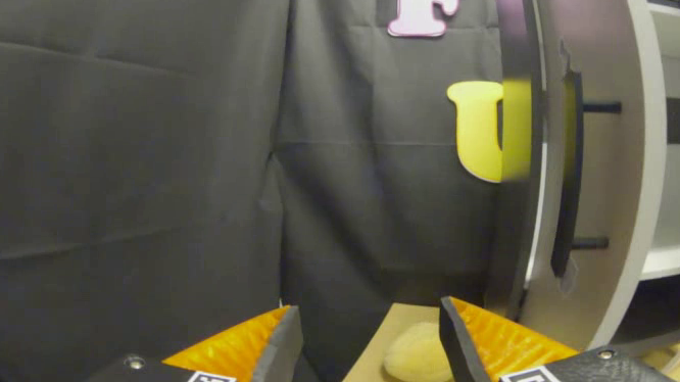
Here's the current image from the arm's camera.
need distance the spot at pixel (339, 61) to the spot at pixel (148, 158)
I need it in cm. 56.8 cm
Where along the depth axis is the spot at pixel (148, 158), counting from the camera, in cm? 59.2 cm
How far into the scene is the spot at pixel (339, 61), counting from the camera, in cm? 82.5 cm
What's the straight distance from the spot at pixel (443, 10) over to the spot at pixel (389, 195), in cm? 58.9 cm
